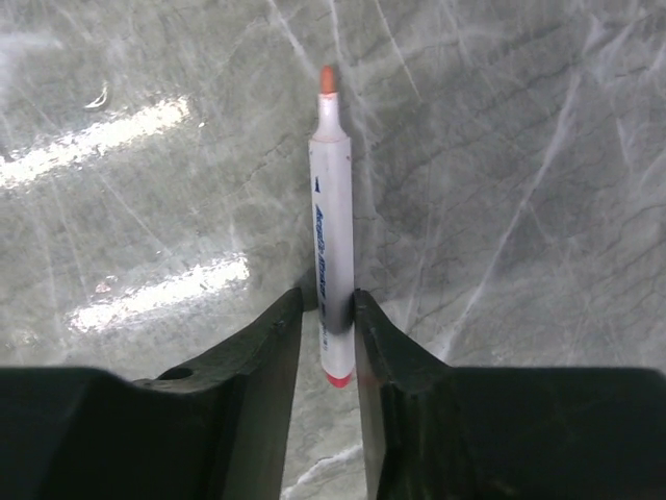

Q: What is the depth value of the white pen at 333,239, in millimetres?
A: 131 mm
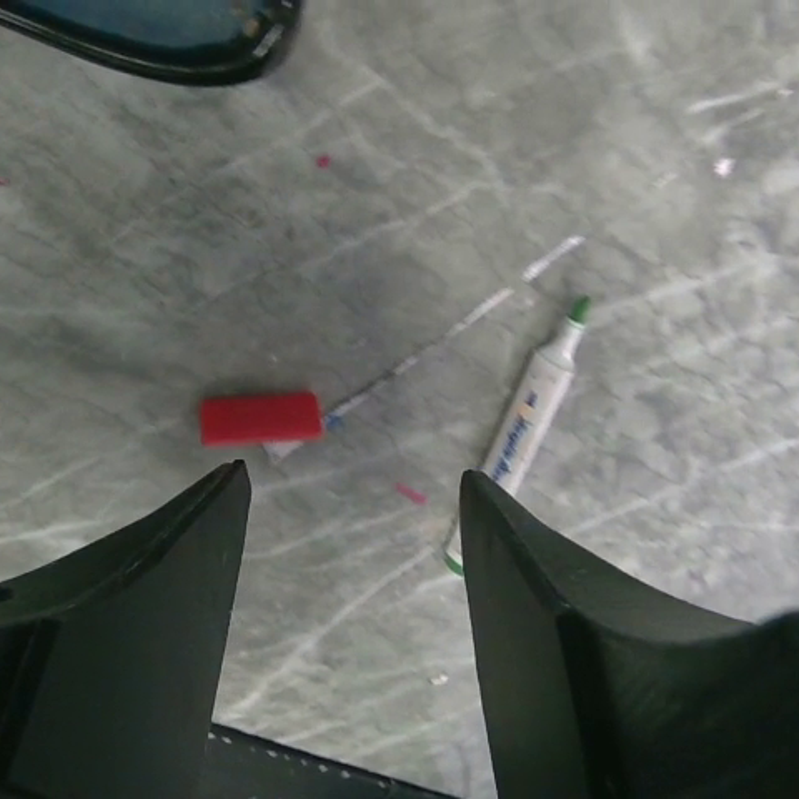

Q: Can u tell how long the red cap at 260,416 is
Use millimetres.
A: 32 mm
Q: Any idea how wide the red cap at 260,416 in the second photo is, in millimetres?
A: 13 mm
